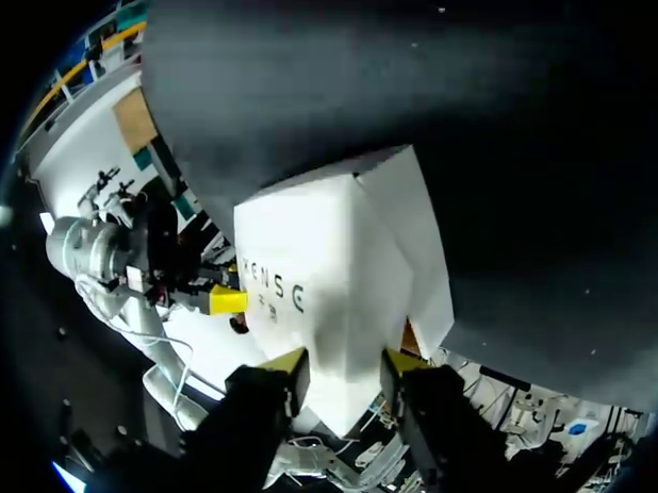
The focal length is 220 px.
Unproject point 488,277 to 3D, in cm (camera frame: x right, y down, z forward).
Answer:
(9.6, 1.7, 10.9)

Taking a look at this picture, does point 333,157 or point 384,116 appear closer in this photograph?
point 384,116

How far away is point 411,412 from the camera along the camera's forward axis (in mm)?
52

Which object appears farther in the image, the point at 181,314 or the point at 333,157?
the point at 181,314

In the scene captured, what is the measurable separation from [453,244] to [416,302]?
4.1cm

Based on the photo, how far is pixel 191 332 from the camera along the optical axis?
8.178 ft

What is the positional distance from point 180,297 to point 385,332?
21.4cm

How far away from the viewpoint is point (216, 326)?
2.810 m

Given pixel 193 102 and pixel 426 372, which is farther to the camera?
pixel 193 102

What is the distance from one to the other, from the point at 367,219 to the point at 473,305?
4.33 inches

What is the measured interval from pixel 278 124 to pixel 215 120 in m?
0.130

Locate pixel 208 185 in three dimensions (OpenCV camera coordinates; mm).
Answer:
(-265, -137, 427)

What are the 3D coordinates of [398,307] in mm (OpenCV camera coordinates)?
(36, 31, 109)

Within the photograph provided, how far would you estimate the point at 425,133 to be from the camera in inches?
3.41

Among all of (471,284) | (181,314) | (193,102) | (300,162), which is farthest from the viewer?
(181,314)

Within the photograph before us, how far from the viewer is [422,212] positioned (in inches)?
4.21

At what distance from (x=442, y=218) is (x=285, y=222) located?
8.9cm

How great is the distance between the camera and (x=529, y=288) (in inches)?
3.43

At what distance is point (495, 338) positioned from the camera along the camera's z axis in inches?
5.15

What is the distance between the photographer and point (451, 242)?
11.6 centimetres

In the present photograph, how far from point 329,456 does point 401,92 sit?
104.1 centimetres

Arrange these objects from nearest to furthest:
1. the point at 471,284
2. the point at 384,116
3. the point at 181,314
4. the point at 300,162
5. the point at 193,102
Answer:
the point at 384,116 < the point at 471,284 < the point at 300,162 < the point at 193,102 < the point at 181,314

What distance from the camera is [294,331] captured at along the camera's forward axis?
0.140 meters
